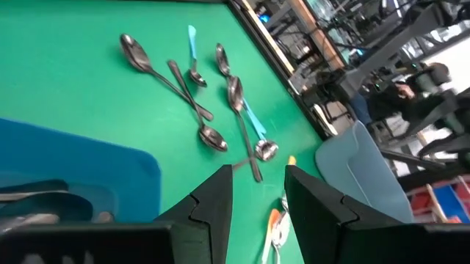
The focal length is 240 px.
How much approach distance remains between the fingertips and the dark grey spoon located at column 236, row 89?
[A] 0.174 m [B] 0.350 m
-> B
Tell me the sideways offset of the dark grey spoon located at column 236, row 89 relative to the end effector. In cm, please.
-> 1.4 cm left
